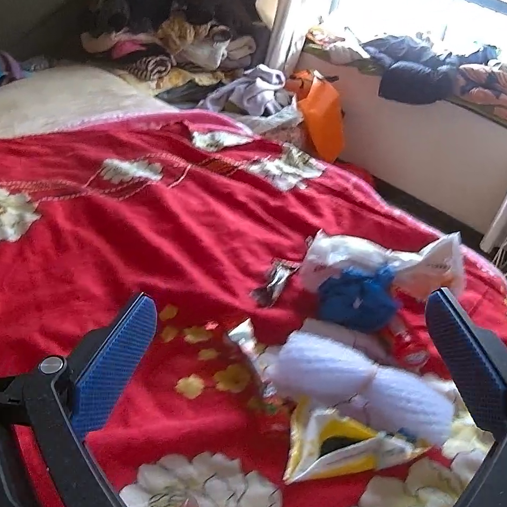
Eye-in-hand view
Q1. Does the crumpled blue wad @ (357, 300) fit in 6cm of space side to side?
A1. Nope.

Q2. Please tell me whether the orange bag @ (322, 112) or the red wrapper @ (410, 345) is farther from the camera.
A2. The orange bag.

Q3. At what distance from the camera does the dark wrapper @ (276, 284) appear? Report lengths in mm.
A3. 307mm.

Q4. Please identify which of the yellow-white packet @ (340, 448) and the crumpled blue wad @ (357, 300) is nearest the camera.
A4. The yellow-white packet.

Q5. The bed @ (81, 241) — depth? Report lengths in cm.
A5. 31.5cm.

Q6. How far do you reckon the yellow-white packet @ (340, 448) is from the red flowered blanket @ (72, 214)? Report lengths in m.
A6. 0.382m.

